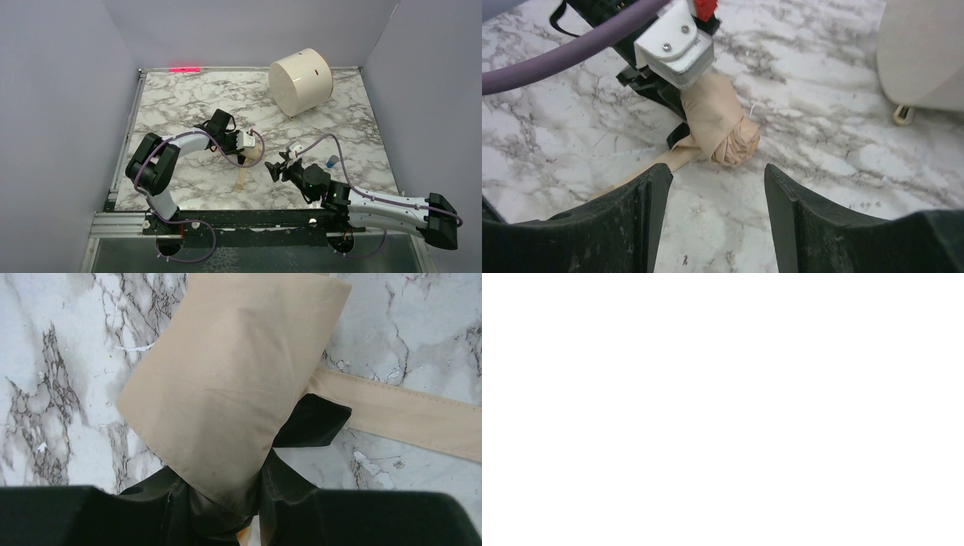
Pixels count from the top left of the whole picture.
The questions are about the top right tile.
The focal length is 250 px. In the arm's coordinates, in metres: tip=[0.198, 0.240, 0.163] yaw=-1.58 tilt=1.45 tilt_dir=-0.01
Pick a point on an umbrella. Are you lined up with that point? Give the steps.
Umbrella: at (724, 128)
Going straight down, the gripper lands at: (721, 229)
Gap right in the image ≈ 0.004 m
Gap up in the image ≈ 0.094 m
Image right, in the arm's axes = (cos(yaw), sin(yaw)) = (cos(-1.58), sin(-1.58)) = (-0.009, -1.000)
Image up, in the arm's axes = (-sin(yaw), cos(yaw)) = (1.000, -0.009)
Move = gap right × image right + gap up × image up = 0.004 × (-0.009, -1.000) + 0.094 × (1.000, -0.009) = (0.094, -0.005) m
New position = tip + move = (0.198, 0.240) + (0.094, -0.005) = (0.292, 0.235) m
Length of the move = √(0.094² + (-0.005)²) = 0.094 m
Lined up (within 0.02 m)? 0.094 ≥ 0.02, so no
